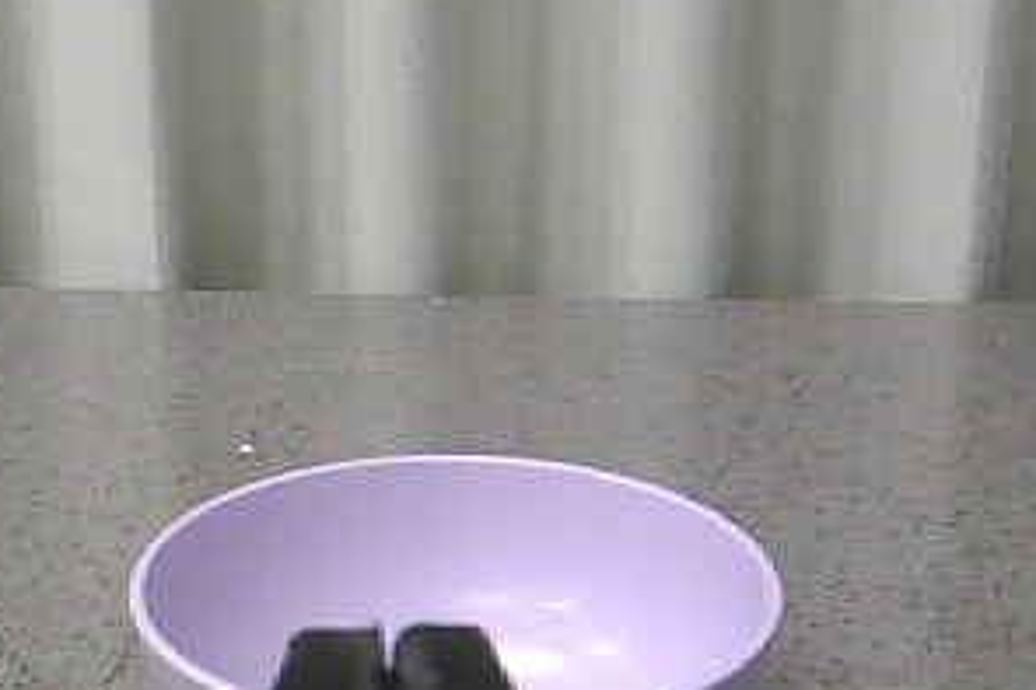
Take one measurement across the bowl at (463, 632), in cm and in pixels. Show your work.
Physical span ≈ 12.7 cm
Edges: (135, 578), (753, 680)
Span in pixels = √((753 − 135)² + (680 − 578)²) = 626 px
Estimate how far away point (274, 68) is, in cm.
78.7
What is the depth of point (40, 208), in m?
0.81
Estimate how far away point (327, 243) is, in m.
0.80
